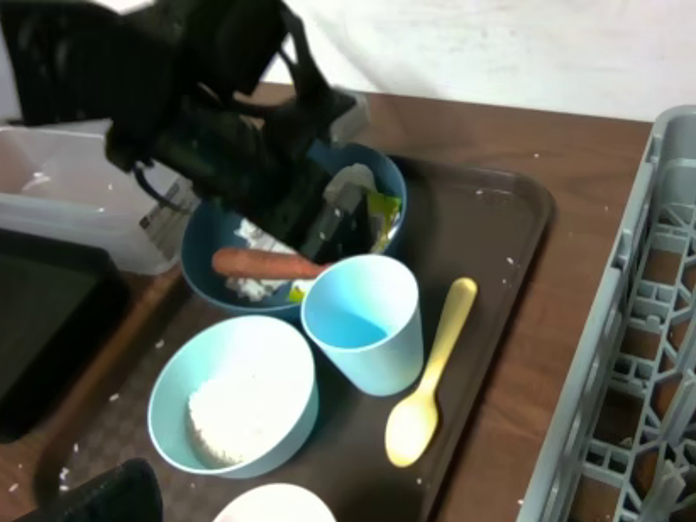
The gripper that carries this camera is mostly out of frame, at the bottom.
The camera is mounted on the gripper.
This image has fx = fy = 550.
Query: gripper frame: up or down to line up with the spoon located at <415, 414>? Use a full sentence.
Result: To aim directly at the spoon located at <415, 414>, the end effector must shift, in its own frame, down.
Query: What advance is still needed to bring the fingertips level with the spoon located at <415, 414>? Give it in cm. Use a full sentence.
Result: Along the gripper's pointing direction, the spoon located at <415, 414> lies ahead of the fingertips by 24.6 centimeters.
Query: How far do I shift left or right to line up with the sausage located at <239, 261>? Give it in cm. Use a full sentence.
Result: Compared with the fingertips, the sausage located at <239, 261> sits off to the side by 15.6 centimeters left.
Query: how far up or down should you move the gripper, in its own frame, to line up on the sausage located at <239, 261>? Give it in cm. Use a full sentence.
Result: The TCP, moving up or down in gripper coordinates to center on the sausage located at <239, 261>, needs to go 9.1 centimeters down.
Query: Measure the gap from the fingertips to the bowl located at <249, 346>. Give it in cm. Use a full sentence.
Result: Measured at the fingertips, my distance to the bowl located at <249, 346> is 34.2 centimeters.
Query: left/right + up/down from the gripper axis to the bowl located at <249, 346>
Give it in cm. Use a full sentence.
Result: In the gripper's frame, pointing the fingers straight at the bowl located at <249, 346> calls for a shift of 13.0 centimeters left and 13.0 centimeters down.
